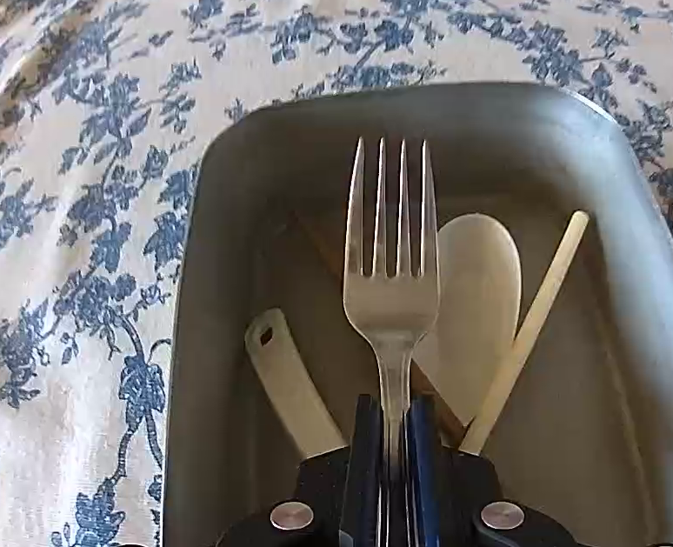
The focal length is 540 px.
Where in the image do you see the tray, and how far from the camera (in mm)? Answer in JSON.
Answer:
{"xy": [668, 314], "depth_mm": 115}

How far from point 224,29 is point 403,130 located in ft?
0.609

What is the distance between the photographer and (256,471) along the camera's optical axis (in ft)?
0.484

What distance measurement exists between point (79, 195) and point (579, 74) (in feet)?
0.812

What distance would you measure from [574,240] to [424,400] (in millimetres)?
78

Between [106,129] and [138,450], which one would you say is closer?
[138,450]

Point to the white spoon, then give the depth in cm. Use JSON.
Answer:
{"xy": [478, 279], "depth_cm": 15.3}

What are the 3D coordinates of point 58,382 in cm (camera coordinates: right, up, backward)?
(-10.4, -4.0, -17.7)

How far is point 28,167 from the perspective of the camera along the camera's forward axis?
25.0 centimetres

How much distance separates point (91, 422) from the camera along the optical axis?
167 millimetres

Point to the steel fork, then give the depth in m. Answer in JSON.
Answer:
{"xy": [392, 308], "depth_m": 0.142}

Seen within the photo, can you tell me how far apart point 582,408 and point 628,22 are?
241 millimetres

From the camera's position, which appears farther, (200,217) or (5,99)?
(5,99)

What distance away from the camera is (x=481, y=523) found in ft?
0.251

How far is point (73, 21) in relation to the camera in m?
0.343

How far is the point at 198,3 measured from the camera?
1.040 ft

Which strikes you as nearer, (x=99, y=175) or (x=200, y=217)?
(x=200, y=217)

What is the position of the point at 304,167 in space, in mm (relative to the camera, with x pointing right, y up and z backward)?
(-10, 34, -169)

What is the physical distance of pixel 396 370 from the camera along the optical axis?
5.24 inches

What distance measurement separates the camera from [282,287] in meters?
0.180
